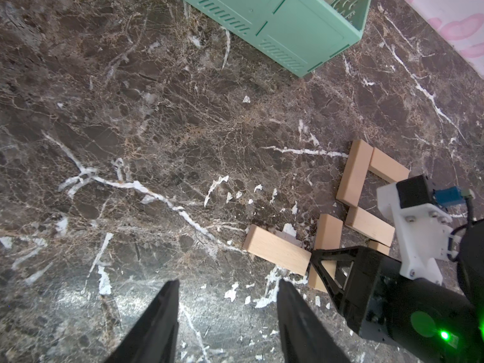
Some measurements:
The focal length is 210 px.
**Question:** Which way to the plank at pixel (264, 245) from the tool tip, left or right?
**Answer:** right

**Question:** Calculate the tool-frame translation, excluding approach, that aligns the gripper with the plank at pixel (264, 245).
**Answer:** right by 4.1 cm, then down by 9.4 cm

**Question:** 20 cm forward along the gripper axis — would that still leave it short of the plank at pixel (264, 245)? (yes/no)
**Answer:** no

